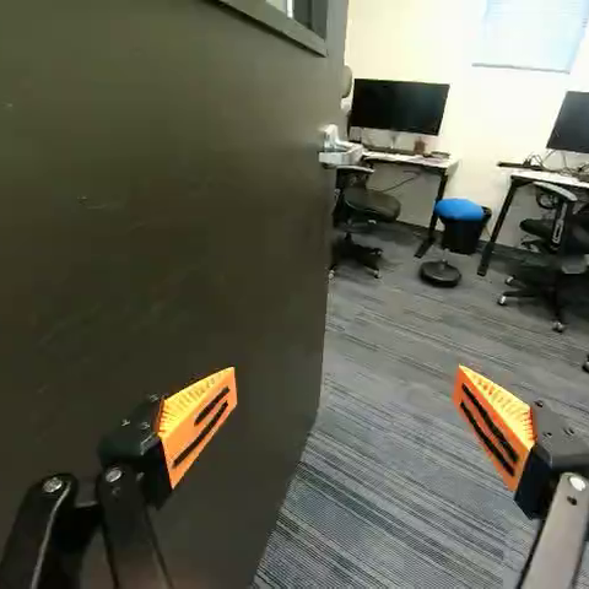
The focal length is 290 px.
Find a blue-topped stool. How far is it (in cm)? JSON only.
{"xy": [464, 217], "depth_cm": 187.6}
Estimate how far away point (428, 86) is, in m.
2.271
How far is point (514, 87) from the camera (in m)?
2.217
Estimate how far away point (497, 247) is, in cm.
277.9
